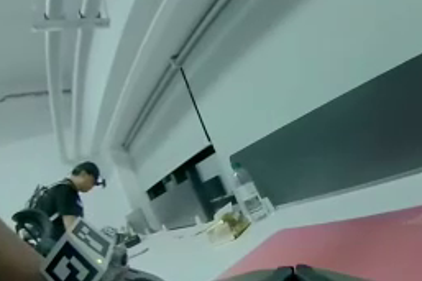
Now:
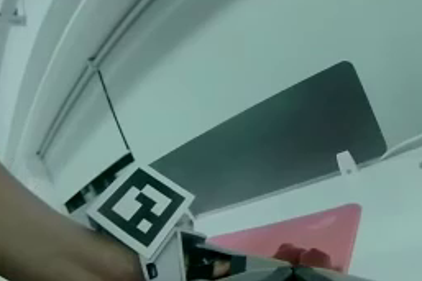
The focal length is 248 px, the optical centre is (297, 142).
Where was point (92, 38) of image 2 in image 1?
[175, 37]
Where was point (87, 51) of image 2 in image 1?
[170, 49]
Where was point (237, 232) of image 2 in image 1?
[320, 225]
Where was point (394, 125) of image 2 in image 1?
out of view
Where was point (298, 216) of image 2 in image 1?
[390, 210]
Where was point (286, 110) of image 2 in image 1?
[377, 99]
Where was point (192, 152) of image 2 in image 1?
[277, 142]
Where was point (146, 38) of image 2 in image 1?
[227, 34]
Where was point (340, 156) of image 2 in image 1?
out of view
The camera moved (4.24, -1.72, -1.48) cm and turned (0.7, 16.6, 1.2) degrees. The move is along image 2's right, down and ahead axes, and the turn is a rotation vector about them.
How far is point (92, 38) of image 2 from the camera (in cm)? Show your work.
Match in image 1: (175, 37)
Lens distortion: too large to triangulate
Depth ≈ 107.4 cm
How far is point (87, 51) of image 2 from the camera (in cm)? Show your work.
Match in image 1: (170, 49)
Lens distortion: too large to triangulate
Depth ≈ 114.4 cm
